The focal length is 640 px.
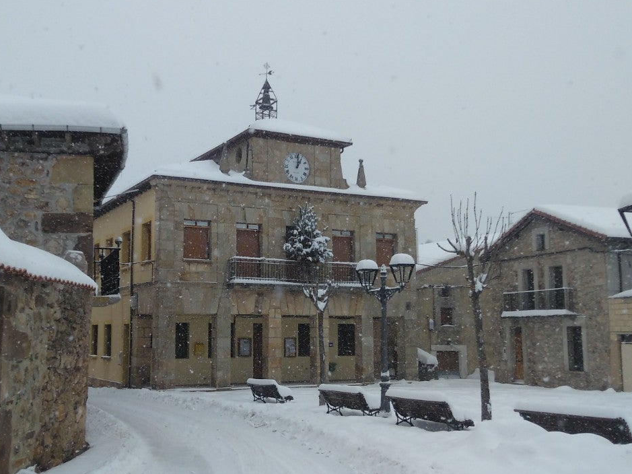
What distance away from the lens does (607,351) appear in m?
24.1

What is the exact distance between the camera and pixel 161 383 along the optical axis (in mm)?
21909

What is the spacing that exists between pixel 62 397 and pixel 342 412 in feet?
24.4

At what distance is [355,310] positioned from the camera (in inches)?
1033

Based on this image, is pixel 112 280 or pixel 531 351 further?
pixel 531 351

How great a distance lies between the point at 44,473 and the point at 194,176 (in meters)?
16.9

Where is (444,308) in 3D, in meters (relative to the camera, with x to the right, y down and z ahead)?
(6.41, 3.64, 32.83)

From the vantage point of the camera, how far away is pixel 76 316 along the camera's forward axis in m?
9.48

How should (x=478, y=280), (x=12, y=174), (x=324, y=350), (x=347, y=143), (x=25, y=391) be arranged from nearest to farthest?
(x=25, y=391) → (x=12, y=174) → (x=478, y=280) → (x=324, y=350) → (x=347, y=143)

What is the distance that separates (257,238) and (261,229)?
376 mm

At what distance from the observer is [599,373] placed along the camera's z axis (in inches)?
958

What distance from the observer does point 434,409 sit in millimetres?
11268

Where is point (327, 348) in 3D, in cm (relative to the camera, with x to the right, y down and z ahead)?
(43, 457, 2621)

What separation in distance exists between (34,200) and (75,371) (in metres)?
2.98

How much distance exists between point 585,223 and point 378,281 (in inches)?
325

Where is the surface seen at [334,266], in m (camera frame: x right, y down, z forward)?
(0.69, 1.19, 25.86)

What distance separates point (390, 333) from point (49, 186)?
775 inches

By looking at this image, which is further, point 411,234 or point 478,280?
point 411,234

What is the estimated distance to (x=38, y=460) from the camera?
25.2 ft

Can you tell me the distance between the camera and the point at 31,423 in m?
7.49

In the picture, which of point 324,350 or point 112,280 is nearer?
point 112,280

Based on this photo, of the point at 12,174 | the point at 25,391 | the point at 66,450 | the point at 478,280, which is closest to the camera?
the point at 25,391

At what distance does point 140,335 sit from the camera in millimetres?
22850
